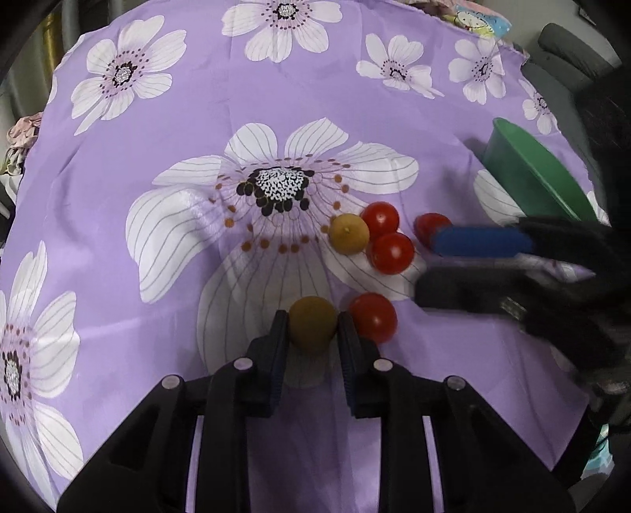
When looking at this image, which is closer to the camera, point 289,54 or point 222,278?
point 222,278

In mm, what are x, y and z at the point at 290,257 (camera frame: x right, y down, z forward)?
(-16, 0, 151)

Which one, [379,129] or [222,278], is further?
[379,129]

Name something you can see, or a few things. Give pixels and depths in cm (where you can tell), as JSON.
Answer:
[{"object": "green bowl", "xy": [528, 174]}, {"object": "red tomato", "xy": [372, 317], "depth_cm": 11.8}, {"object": "purple flowered cloth", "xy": [189, 130], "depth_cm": 21.9}, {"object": "small yellow-brown fruit", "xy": [312, 324], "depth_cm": 10.8}]

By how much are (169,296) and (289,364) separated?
0.075 meters

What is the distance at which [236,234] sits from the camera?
0.137m

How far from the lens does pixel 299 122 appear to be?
24.0 centimetres

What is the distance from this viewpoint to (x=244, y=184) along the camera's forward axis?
0.472 feet

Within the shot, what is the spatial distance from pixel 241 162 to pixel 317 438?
0.677ft

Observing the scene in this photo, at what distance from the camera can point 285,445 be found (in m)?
0.095

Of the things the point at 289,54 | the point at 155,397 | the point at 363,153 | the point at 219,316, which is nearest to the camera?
the point at 155,397

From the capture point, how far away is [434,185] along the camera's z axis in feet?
0.627

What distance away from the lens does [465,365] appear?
12.9cm

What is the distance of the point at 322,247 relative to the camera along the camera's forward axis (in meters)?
0.161

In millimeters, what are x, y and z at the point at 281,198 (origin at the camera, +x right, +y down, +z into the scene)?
(-22, -38, 151)

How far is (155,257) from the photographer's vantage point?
11.9 cm

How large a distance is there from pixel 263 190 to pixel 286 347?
9.5 cm

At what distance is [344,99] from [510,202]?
0.845 feet
